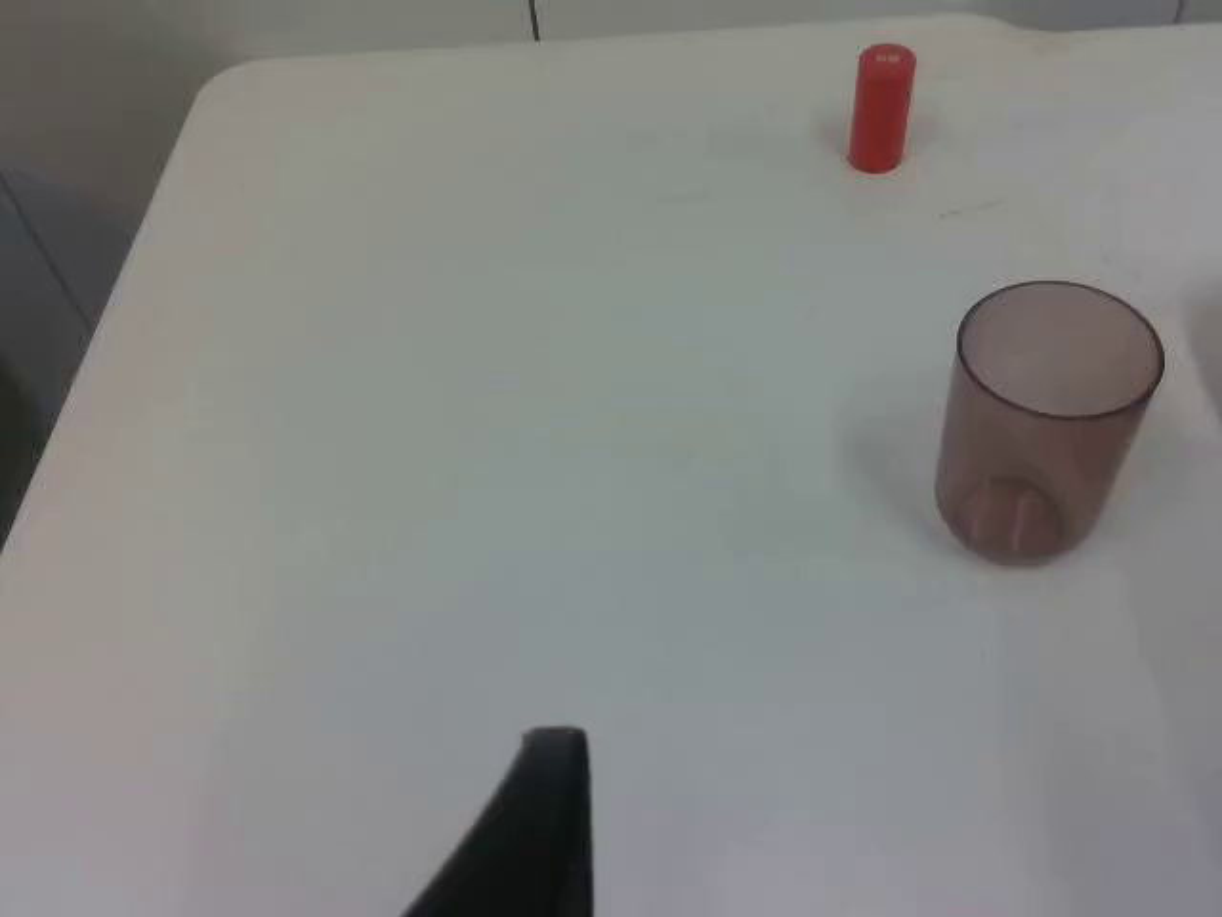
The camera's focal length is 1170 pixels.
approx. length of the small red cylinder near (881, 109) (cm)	6.5
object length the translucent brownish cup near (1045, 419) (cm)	11.0
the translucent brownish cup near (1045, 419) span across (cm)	6.6
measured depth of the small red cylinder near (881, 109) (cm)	61.0
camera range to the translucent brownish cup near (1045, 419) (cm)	39.7
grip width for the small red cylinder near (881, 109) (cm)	2.7
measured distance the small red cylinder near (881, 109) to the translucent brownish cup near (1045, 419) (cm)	27.4
